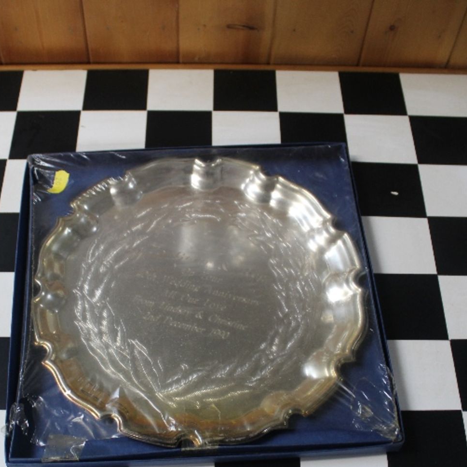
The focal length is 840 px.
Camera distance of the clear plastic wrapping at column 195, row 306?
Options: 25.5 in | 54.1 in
25.5 in
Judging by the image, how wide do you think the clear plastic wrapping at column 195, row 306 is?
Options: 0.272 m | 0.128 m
0.272 m
